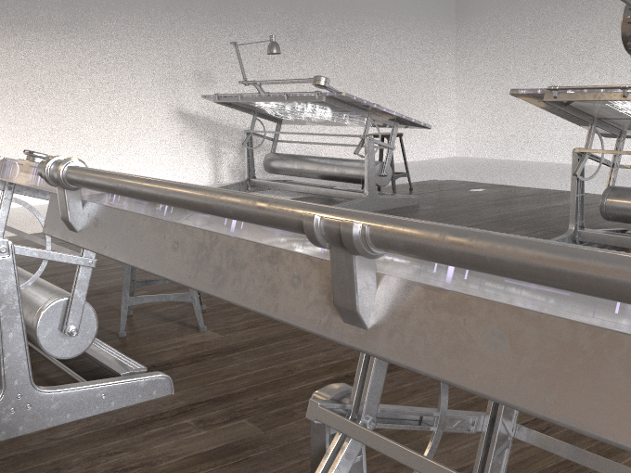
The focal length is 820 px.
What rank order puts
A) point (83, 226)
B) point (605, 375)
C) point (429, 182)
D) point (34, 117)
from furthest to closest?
point (429, 182) → point (34, 117) → point (83, 226) → point (605, 375)

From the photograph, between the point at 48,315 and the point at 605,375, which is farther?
the point at 48,315

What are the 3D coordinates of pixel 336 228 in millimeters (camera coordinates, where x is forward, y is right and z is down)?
(384, 10, -4)

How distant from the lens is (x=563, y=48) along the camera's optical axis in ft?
29.5

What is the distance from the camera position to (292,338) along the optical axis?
3.21m

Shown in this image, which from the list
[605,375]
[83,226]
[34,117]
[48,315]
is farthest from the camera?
[34,117]

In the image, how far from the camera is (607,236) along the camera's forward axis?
4.37 meters

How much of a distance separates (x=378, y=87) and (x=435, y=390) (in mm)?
7314

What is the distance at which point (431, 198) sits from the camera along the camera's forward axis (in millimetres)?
6831

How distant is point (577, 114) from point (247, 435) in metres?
2.82

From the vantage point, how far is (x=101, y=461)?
2.21m

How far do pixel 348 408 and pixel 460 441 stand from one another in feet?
4.26

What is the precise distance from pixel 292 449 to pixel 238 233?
1.84 m

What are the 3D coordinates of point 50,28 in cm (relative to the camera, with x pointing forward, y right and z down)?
(726, -234, -184)

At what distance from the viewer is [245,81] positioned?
6.61 m

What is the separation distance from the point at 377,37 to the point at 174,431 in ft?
25.4

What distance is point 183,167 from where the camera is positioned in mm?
8209

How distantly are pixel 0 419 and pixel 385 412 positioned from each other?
1.63 meters

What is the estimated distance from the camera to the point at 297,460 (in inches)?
85.6

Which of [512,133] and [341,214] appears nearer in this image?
[341,214]

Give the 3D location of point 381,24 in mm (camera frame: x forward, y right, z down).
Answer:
(9496, 765, -2447)

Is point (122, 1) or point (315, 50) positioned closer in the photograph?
point (122, 1)

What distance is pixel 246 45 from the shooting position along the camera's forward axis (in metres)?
8.46
